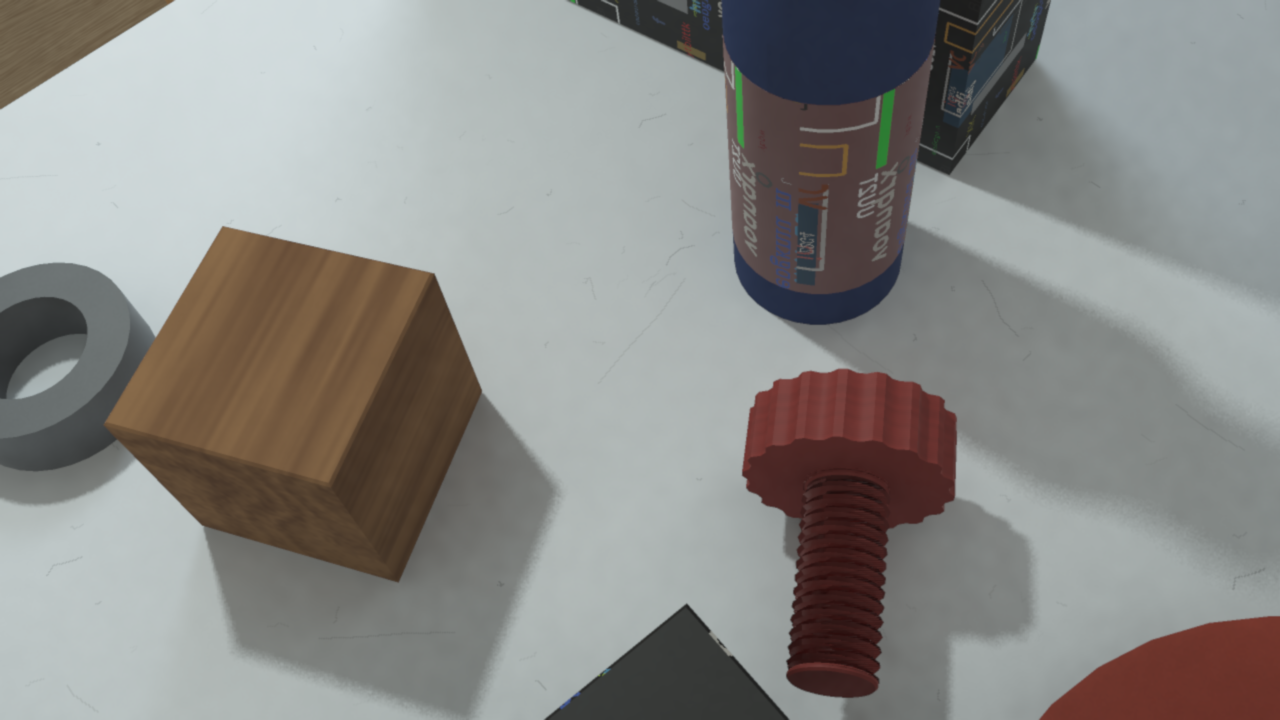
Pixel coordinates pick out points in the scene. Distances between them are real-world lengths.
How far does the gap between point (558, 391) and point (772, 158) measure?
0.089m

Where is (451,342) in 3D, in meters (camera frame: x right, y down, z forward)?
(-0.046, -0.004, 0.304)

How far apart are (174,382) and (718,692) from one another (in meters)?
0.142

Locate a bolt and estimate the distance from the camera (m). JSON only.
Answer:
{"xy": [846, 492], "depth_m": 0.272}

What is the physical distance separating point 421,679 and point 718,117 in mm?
185

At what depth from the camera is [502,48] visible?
0.398m

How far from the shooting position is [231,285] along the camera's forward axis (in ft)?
0.946

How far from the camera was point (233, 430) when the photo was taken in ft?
0.880

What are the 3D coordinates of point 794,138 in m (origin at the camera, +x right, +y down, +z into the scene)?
(0.034, -0.048, 0.272)

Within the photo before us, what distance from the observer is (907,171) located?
0.965ft

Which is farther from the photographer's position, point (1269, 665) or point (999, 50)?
point (999, 50)

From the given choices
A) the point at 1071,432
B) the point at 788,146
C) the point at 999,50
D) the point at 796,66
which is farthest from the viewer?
the point at 999,50

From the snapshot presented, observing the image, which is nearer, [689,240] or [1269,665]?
[1269,665]

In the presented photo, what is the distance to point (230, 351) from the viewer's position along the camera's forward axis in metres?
0.279

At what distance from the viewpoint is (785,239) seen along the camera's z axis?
0.305 m

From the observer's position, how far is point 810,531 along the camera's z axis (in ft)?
0.897

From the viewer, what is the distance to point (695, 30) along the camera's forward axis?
0.376 m

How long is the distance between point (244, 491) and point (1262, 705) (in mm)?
225
